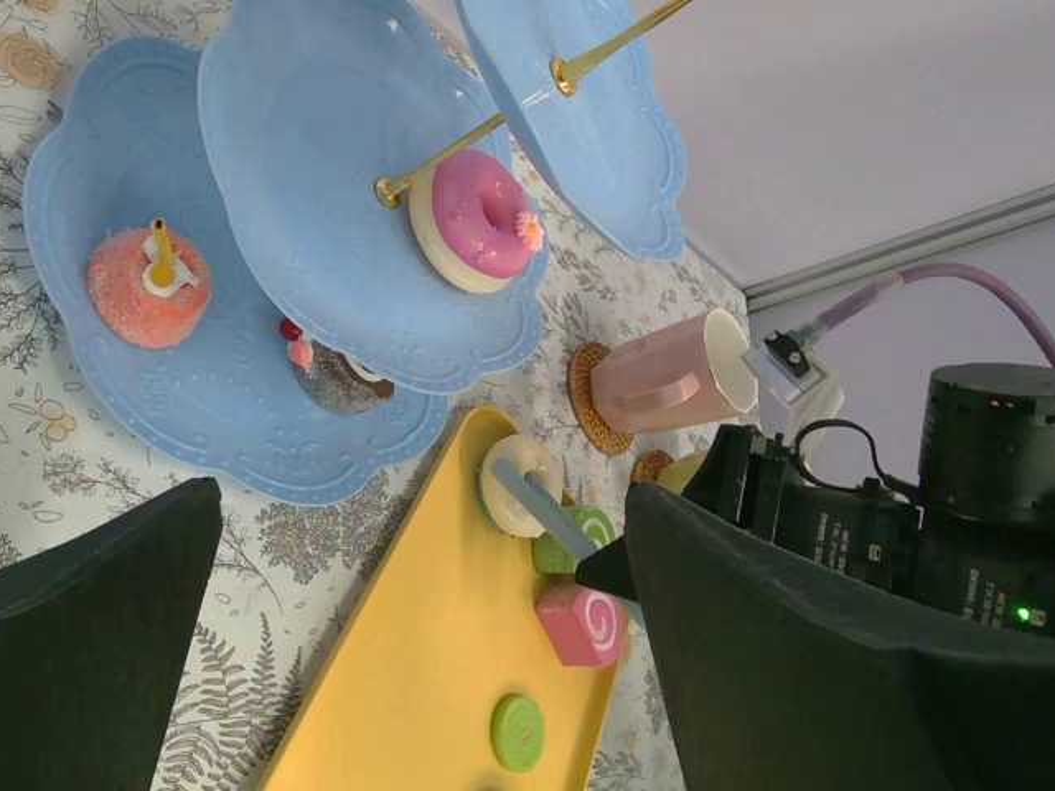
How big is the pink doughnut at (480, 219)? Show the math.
True size ≈ 6.0 cm
Edges: (436, 170), (513, 275)
Size in pixels = √((513 − 436)² + (275 − 170)²) = 130 px
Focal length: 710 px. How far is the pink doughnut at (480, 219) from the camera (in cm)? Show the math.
Depth = focal length × true size / size in pixels = 710 × 6.0 / 130 = 32.8 cm
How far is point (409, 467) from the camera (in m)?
0.441
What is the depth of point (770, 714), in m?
0.087
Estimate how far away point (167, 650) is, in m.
0.121
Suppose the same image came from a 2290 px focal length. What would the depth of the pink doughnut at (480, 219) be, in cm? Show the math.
Depth = focal length × true size / size in pixels = 2290 × 6.0 / 130 = 105.7 cm
